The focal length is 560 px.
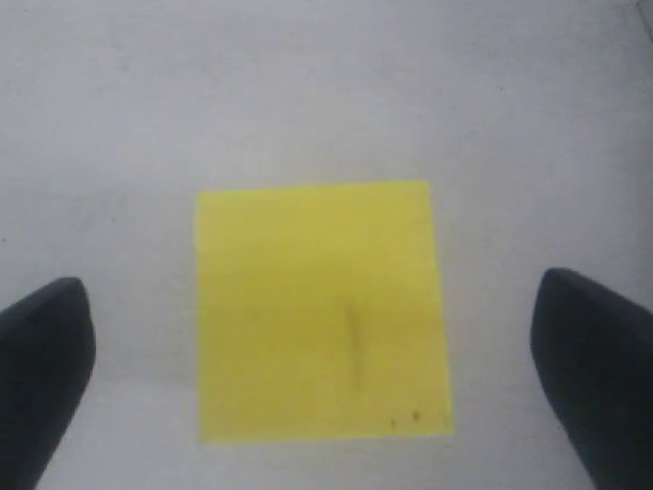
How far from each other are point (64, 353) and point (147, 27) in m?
0.17

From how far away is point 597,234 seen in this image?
209mm

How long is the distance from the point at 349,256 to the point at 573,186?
0.360 ft

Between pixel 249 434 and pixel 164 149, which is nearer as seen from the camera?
pixel 249 434

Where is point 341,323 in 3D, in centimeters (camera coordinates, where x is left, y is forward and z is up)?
(-0.4, 14.6, -2.0)

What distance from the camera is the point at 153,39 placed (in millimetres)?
225

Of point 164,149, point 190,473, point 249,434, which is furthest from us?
point 164,149

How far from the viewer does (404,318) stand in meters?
0.15

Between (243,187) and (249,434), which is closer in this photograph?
(249,434)

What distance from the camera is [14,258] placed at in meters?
0.21

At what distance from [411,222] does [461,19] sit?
11.8 cm

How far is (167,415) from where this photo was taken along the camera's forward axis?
0.20 meters

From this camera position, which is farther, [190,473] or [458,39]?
[458,39]

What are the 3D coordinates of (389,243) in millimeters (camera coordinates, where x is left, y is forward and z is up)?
(-17, 150, 0)

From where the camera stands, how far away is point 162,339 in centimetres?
20.2

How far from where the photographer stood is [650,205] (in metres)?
0.21

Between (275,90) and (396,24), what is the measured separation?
57 mm

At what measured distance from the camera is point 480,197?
212mm

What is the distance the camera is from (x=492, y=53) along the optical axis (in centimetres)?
22.3

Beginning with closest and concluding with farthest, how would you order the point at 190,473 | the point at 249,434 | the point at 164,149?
the point at 249,434
the point at 190,473
the point at 164,149

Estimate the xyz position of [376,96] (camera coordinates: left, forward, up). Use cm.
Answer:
(-2.0, 22.0, 5.9)

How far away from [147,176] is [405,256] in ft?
0.37

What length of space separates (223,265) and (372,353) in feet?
0.15
